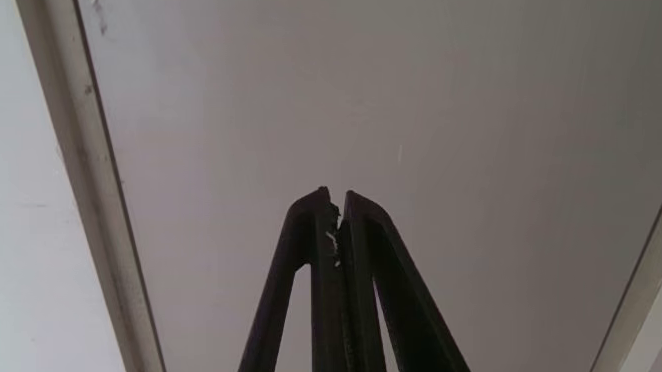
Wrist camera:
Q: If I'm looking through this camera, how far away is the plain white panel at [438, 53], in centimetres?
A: 53.9 cm
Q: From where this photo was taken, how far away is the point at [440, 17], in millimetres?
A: 521 mm
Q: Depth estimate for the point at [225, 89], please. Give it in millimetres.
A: 558 mm
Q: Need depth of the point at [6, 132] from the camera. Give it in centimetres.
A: 55.0 cm
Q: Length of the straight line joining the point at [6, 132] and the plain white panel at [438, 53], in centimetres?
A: 36.6 cm
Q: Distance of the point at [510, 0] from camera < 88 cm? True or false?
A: true
